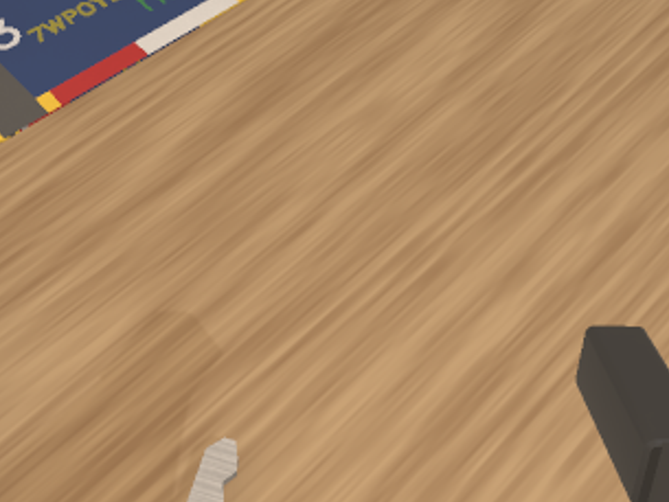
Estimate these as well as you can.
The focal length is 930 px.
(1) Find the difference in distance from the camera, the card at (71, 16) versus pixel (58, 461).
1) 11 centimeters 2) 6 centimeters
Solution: 2
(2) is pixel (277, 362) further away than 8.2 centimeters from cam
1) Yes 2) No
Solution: 1
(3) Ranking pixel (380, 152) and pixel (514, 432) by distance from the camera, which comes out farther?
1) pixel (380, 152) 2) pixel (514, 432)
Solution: 1
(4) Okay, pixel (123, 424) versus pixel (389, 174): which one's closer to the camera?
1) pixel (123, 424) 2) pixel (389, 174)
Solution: 1
